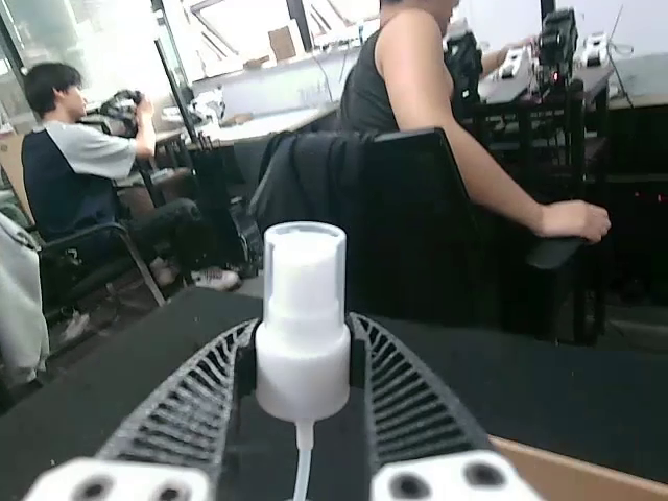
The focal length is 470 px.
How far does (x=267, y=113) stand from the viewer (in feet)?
8.617

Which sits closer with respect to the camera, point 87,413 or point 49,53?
point 87,413

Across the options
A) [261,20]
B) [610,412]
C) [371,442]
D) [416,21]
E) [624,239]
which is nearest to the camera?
[371,442]

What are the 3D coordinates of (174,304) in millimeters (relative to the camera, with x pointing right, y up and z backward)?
(-230, -91, -717)

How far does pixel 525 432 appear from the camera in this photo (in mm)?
377

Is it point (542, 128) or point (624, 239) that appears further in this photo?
point (624, 239)

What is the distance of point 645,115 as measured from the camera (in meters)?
1.186

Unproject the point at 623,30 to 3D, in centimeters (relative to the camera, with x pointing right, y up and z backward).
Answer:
(87.9, 63.2, -140.2)

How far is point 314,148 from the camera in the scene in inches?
27.43

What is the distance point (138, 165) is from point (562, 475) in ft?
7.162

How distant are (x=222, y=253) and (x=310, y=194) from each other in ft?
5.433

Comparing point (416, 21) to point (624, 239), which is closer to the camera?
point (416, 21)

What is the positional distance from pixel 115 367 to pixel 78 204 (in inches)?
60.12

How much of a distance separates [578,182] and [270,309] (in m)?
1.076

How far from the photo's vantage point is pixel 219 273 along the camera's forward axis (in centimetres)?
223.2

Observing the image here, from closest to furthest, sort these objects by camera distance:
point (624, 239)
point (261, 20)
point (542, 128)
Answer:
point (542, 128) → point (624, 239) → point (261, 20)

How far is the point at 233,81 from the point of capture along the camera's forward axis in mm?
2746

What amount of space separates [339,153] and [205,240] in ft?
5.387

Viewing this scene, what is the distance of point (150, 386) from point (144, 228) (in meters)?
1.630

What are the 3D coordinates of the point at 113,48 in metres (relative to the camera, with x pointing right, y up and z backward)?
(-1.244, 1.137, -2.770)

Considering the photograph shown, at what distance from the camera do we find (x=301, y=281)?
0.372ft

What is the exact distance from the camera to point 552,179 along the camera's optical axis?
1058 millimetres

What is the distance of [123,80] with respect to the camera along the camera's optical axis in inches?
111.15
